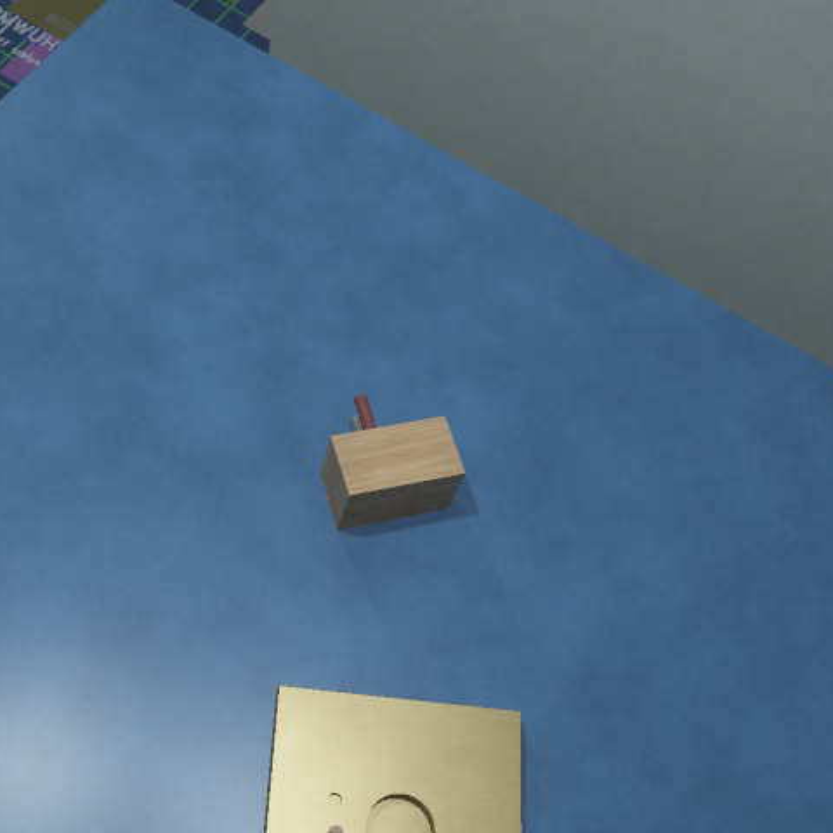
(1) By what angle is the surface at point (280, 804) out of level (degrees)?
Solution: roughly 0°
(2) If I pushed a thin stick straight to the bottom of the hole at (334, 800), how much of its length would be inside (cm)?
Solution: roughly 0.3 cm
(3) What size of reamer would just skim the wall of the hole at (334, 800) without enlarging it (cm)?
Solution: roughly 0.8 cm
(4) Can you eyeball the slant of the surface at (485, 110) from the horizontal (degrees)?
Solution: roughly 90°
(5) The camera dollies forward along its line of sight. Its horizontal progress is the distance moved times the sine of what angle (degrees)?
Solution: roughly 33°
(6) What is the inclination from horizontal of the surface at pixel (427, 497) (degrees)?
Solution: roughly 90°
